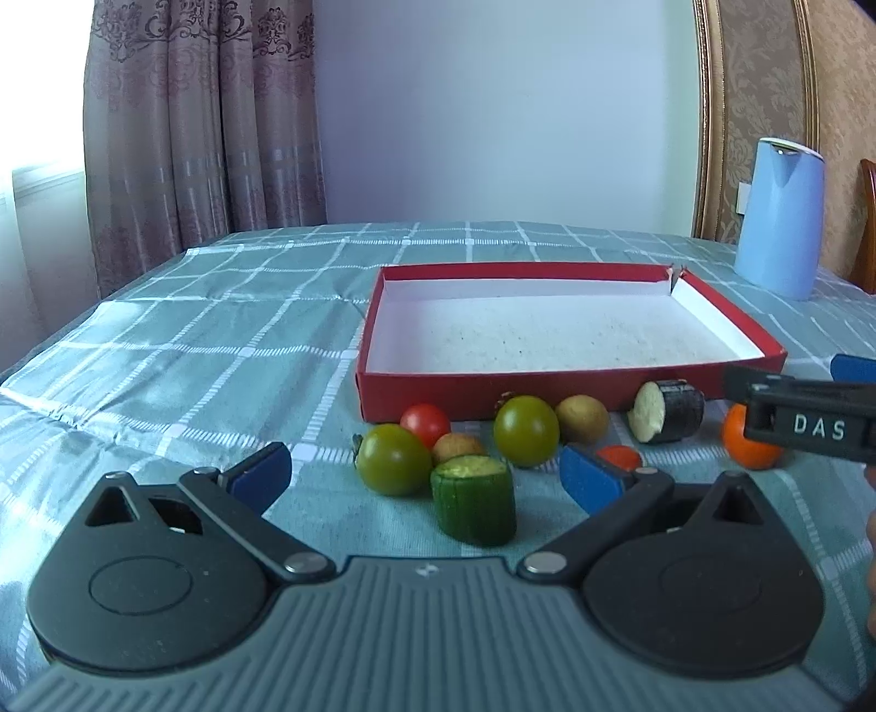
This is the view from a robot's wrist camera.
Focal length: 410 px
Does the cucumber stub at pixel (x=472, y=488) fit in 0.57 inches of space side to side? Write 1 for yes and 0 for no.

0

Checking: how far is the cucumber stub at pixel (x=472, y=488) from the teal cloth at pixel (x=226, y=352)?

Best guess: 9.8 inches.

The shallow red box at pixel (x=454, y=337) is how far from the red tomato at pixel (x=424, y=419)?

~4.8 inches

